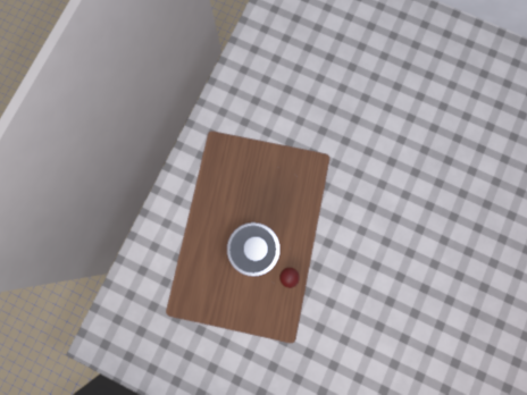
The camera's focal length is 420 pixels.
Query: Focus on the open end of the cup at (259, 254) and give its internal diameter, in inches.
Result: Approximately 3 inches.
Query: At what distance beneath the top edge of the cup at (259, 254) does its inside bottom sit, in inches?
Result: Approximately 5 inches.
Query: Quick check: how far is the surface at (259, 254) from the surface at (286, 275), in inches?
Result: Approximately 3 inches.
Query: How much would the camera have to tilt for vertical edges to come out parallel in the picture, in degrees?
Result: Approximately 83°.
